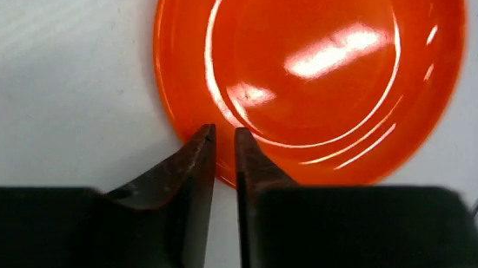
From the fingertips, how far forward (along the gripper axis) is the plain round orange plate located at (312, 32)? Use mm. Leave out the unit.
53
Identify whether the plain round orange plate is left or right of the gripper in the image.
right
